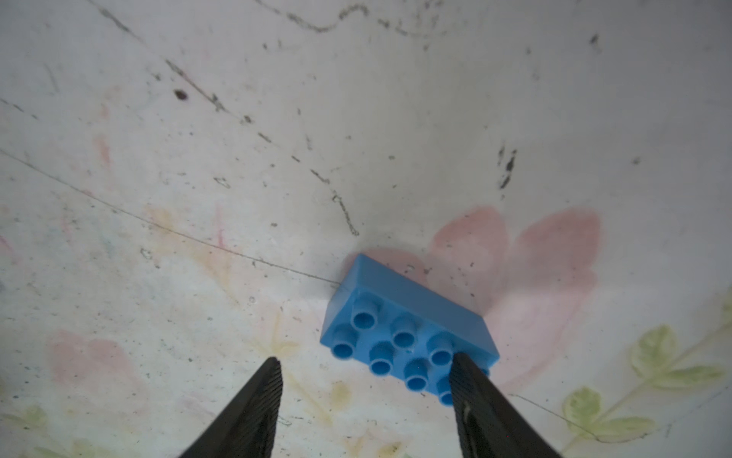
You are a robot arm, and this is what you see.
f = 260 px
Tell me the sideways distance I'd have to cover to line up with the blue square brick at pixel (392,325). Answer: 1.0 centimetres to the right.
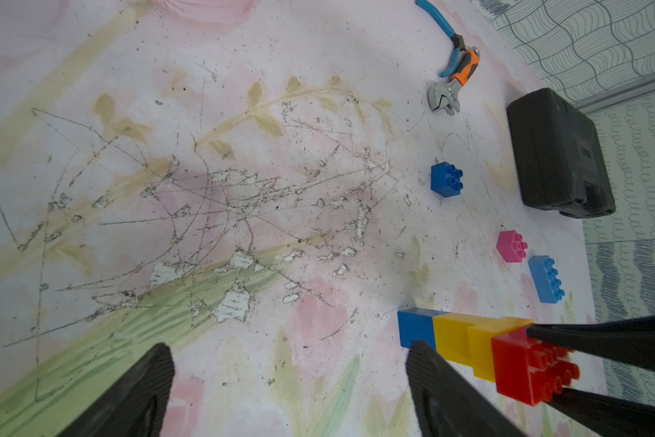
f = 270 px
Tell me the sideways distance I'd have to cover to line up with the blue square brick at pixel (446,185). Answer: 19.1 centimetres to the right.
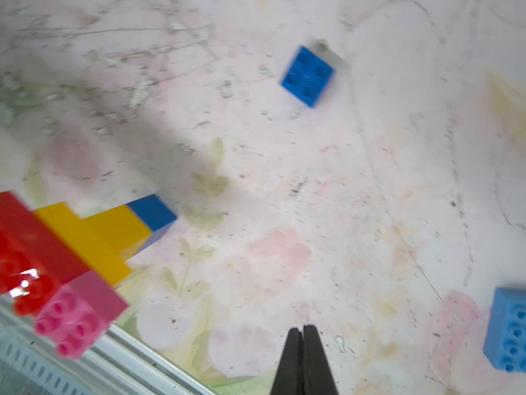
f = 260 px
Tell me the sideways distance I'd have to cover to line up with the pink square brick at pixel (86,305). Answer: 11.9 centimetres to the left.
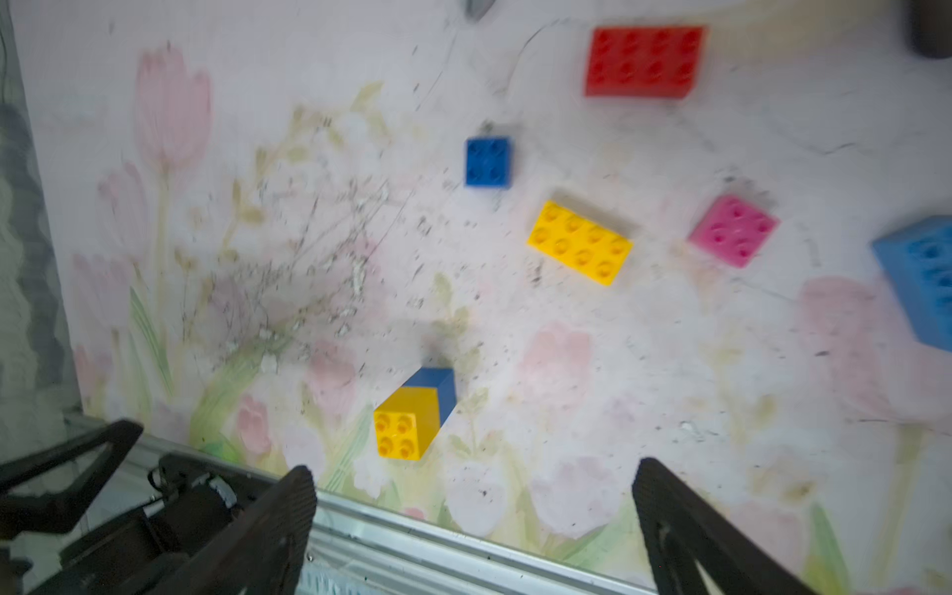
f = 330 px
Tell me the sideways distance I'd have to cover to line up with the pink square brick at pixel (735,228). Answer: 15.8 centimetres to the right.
